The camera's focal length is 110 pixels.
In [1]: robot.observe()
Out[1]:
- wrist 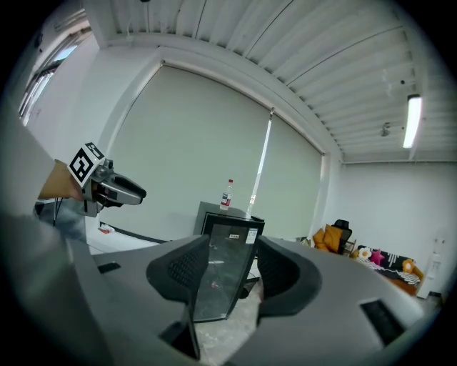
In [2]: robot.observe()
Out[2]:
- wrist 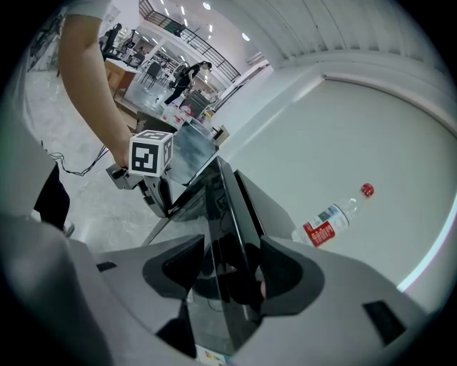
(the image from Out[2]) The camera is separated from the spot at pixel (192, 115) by 2.11 meters.
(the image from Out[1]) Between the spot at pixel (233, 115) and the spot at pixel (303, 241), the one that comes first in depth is the spot at pixel (233, 115).
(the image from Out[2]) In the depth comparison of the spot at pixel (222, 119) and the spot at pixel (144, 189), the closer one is the spot at pixel (144, 189).
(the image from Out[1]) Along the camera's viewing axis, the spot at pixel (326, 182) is 1.98 meters out.
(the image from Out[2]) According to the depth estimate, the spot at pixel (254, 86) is 1.78 meters from the camera.
